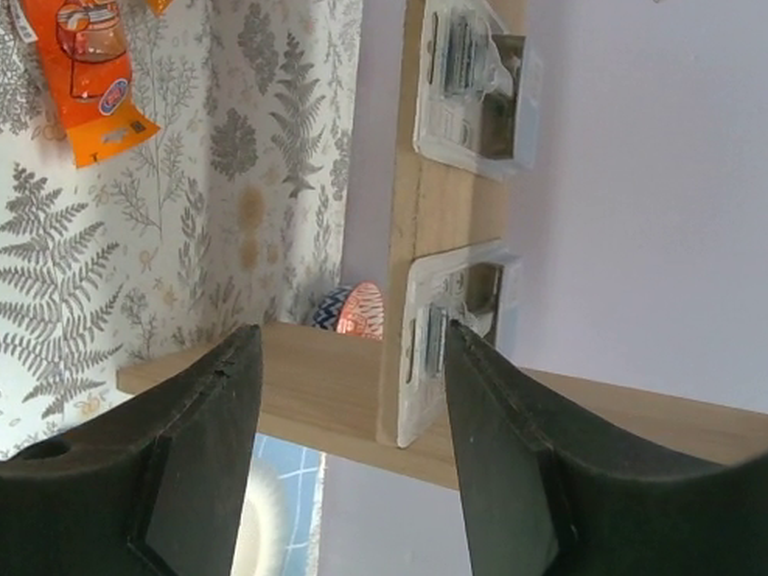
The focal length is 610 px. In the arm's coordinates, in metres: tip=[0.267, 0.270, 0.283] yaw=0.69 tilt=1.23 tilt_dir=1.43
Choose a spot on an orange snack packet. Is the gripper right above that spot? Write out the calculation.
Orange snack packet: pixel (64, 3)
Spot straight below the gripper: left of the image
Error right in the image ≈ 0.115 m
Error up in the image ≈ 0.122 m
Image right, in the arm's axes = (cos(yaw), sin(yaw)) = (cos(0.69), sin(0.69)) = (0.771, 0.637)
Image up, in the arm's axes = (-sin(yaw), cos(yaw)) = (-0.637, 0.771)
Move = error right · image right + error up · image up = 0.115 · (0.771, 0.637) + 0.122 · (-0.637, 0.771) = (0.011, 0.167) m
Goal = tip + move = (0.267, 0.270) + (0.011, 0.167) = (0.278, 0.437) m
Distance to move = √(0.011² + 0.167²) = 0.167 m
Lined up (within 0.02 m)? 0.167 ≥ 0.02, so no
